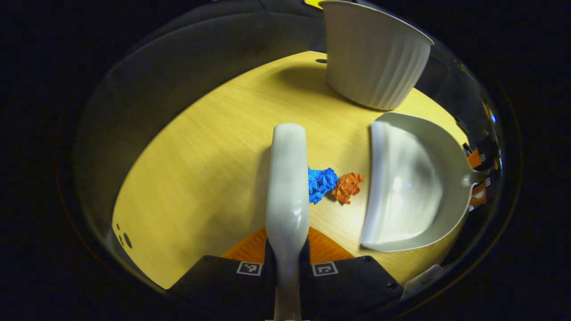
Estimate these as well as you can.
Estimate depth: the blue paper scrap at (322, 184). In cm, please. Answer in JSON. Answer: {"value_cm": 14.9}
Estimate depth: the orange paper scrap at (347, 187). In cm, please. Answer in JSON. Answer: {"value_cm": 14.9}
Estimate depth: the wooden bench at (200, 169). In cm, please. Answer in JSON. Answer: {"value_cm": 18.1}
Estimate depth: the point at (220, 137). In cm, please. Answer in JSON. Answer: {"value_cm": 20.5}
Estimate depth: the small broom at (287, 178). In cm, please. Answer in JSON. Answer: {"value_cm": 12.0}
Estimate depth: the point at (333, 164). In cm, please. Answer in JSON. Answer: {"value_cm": 17.7}
